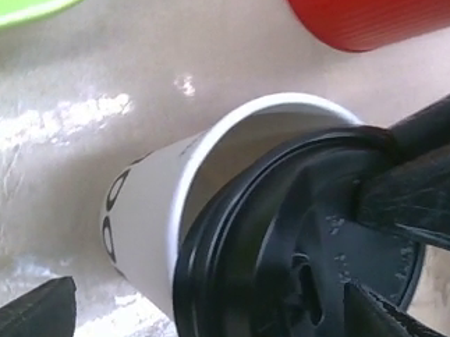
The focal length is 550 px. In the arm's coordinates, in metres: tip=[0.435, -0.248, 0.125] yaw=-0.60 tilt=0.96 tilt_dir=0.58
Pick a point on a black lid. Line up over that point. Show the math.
Black lid: pixel (270, 255)
Spot straight below the gripper: (206, 292)
Offset right in the picture: about 0.013 m
Offset up in the picture: about 0.010 m
Picture right, in the arm's axes = (cos(yaw), sin(yaw)) = (cos(-0.60), sin(-0.60)) = (0.825, -0.565)
Picture up, in the arm's axes = (-sin(yaw), cos(yaw)) = (0.565, 0.825)
Move = offset right * picture right + offset up * picture up = 0.013 * (0.825, -0.565) + 0.010 * (0.565, 0.825) = (0.016, 0.001) m
Target = tip + move = (0.435, -0.248) + (0.016, 0.001) = (0.451, -0.247) m
Distance to move = sqrt(0.016^2 + 0.001^2) = 0.016 m
Lined up before the move (within 0.02 m)? 0.016 < 0.02, so yes
